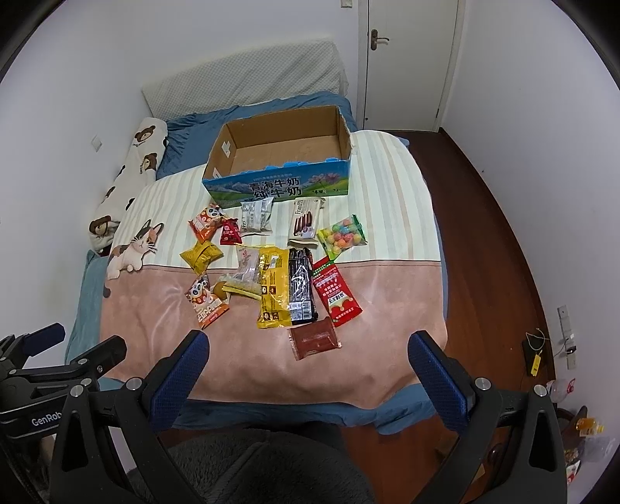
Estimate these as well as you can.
Relative to the camera, the brown packet at 314,337 sits at a depth of 48.0 cm.
The actual length of the brown packet at 314,337 is close to 9.5 cm.
